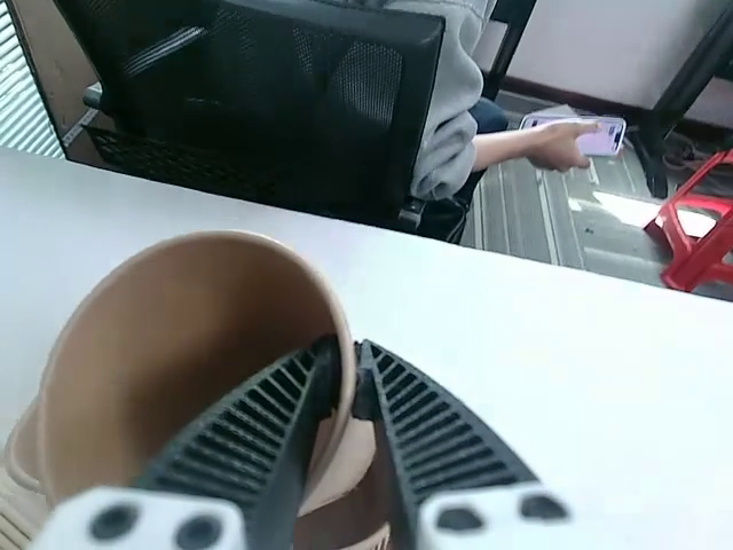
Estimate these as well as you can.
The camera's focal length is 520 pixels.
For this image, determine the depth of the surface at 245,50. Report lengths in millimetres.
530 mm

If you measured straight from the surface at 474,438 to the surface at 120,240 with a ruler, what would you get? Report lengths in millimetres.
432 mm

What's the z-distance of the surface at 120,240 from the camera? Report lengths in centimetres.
45.7 cm

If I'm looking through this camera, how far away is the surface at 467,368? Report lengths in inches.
16.8 in

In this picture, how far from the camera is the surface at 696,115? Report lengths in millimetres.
2167 mm

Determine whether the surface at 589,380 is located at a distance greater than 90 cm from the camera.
no

